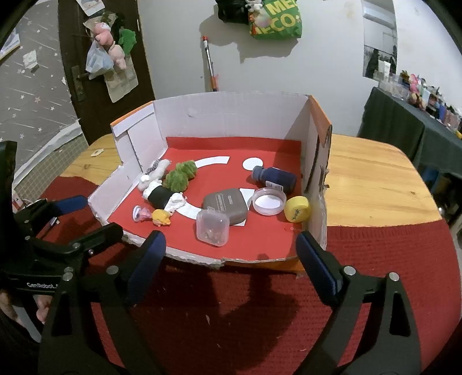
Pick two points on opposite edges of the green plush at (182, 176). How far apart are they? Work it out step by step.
True span ≈ 3.0 cm
Opposite edges: (172, 169), (189, 181)
Apparent span = √((189 - 172)² + (181 - 169)²) = 21 px
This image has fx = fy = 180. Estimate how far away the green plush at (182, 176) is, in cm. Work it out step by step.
Distance from the camera = focal length · true span / apparent span = 180 · 3.0 / 21 = 25.7 cm
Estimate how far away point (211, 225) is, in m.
0.172
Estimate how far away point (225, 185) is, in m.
0.253
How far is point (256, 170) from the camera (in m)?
0.237
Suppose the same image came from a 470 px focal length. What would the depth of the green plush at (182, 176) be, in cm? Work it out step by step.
Distance from the camera = focal length · true span / apparent span = 470 · 3.0 / 21 = 67.1 cm
